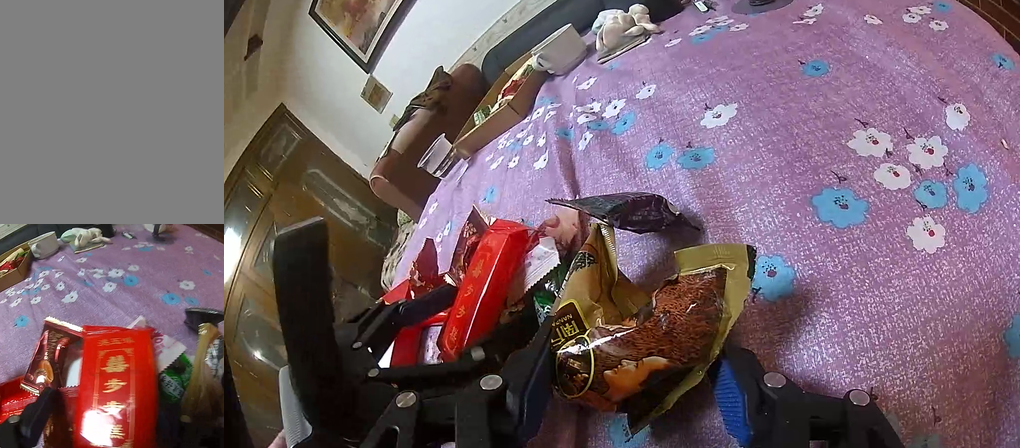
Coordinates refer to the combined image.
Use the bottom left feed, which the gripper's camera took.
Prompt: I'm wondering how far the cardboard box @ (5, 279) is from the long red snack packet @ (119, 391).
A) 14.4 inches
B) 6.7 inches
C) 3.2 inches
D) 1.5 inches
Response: A

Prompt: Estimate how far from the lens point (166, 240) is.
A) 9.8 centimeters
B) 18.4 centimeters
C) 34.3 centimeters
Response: C

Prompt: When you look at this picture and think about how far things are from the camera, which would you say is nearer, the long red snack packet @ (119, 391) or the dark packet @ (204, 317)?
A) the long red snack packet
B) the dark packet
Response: A

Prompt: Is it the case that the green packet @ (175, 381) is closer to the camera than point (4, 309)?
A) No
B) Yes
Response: B

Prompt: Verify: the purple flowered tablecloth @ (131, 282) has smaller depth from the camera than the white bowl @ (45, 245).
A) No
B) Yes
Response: B

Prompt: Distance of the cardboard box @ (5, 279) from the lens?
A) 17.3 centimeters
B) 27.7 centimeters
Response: B

